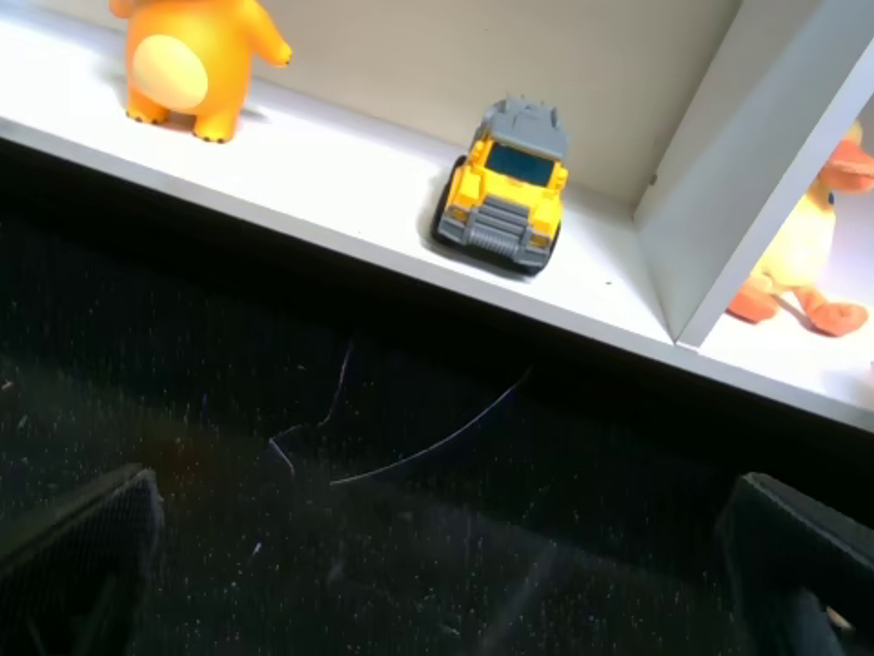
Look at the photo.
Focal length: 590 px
If the wrist camera rolled 180 degrees about its lens axis, on which side of the yellow truck near x=497, y=210 would the plush duck near x=789, y=266 appear, left or right? left
If the arm must approach the plush duck near x=789, y=266 from the side without crossing over the yellow truck near x=497, y=210 in the image, should it come from the right or left? right
